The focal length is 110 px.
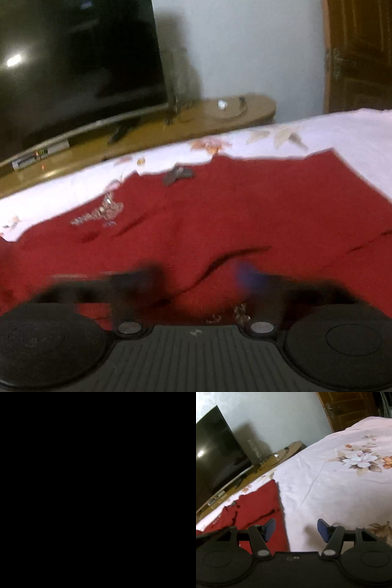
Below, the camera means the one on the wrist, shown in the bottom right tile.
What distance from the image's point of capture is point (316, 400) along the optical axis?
37.37 inches

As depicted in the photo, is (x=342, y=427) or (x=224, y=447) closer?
(x=224, y=447)

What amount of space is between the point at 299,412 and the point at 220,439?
0.828 metres

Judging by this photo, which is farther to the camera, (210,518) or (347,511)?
(210,518)

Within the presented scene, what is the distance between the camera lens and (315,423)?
109.7 centimetres

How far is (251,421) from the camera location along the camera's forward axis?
0.924 meters

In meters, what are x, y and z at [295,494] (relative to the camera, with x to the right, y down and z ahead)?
(0.005, 0.013, 0.306)

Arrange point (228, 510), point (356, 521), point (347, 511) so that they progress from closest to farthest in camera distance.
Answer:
1. point (356, 521)
2. point (347, 511)
3. point (228, 510)

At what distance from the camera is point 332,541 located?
6.6 centimetres

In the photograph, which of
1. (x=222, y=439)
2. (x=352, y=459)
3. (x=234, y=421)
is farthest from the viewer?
(x=234, y=421)

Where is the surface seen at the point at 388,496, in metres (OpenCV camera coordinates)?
(0.191, 0.010, 0.166)

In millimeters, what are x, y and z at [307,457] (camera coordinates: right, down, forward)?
(57, -136, 462)

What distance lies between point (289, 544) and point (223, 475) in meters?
0.950

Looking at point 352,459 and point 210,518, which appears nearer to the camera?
point 352,459

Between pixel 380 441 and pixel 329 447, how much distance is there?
234 mm

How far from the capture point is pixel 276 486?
38.1cm

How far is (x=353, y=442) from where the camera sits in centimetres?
39.6

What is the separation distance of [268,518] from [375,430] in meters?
0.617

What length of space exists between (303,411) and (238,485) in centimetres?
100.8

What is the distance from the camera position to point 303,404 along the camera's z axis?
958mm

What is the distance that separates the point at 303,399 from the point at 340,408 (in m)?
0.413

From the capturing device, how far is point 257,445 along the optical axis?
3.191 ft

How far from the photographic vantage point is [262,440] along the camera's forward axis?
1059 mm
